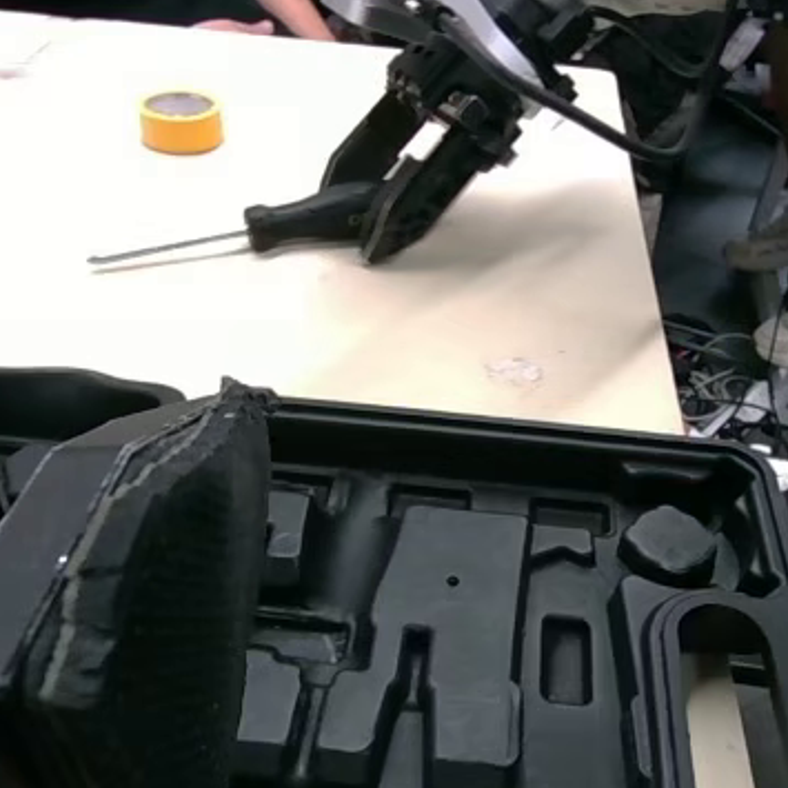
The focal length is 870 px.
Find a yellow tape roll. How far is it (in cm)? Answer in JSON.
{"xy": [180, 118], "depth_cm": 45.0}
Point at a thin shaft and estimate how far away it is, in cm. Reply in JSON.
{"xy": [116, 258], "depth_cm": 38.6}
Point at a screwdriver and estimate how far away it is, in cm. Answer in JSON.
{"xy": [331, 214], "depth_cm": 40.1}
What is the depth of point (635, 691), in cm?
23.3
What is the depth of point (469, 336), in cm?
38.7
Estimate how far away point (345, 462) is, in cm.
28.7
